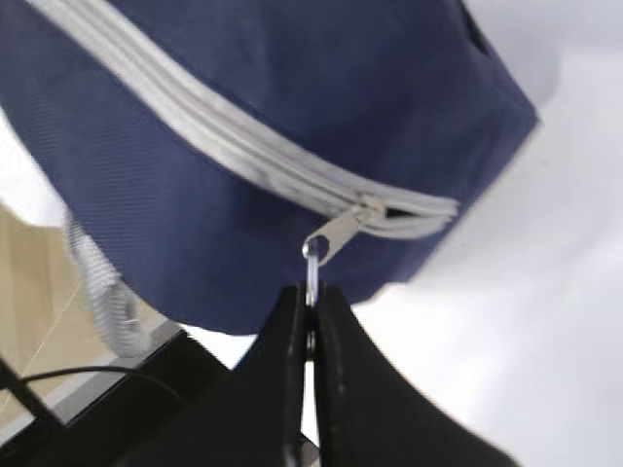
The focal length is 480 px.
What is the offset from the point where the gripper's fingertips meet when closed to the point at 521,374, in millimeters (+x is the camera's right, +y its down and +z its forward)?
(134, 76, 186)

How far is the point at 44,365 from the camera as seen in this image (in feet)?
4.470

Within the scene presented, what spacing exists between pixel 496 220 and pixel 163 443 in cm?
29.3

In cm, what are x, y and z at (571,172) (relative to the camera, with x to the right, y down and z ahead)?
(16.4, -2.7, 30.6)

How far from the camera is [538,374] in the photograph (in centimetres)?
30.4

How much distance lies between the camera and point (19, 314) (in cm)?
138.5

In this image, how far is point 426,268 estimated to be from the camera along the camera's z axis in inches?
12.87

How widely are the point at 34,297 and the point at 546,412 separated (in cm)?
142.5

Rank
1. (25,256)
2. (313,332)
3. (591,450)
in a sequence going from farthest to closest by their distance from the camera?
1. (25,256)
2. (591,450)
3. (313,332)

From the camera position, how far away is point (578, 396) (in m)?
0.298

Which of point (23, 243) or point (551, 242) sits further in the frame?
point (23, 243)

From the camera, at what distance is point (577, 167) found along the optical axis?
0.305 m

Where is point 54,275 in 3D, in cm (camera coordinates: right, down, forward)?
(-72.5, 16.8, 134.5)

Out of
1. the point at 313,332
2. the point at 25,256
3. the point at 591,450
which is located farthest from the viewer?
the point at 25,256

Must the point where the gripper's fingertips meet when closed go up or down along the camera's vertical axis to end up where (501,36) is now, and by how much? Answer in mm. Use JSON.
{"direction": "up", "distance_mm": 145}

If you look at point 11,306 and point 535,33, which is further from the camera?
point 11,306

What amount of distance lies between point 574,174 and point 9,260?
59.92 inches

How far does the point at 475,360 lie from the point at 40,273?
1.368 meters

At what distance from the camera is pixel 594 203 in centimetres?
30.1

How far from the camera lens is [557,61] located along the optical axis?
0.312m

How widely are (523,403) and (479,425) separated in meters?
0.031

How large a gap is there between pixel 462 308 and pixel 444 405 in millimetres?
65

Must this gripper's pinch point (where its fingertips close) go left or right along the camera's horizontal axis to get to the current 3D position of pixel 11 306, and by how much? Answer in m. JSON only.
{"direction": "left", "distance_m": 0.875}

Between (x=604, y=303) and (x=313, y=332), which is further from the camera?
(x=604, y=303)

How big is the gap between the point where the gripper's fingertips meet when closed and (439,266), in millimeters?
221

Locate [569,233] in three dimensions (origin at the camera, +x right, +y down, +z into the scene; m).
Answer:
(0.162, 0.012, 0.304)

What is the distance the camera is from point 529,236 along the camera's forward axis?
0.311 metres
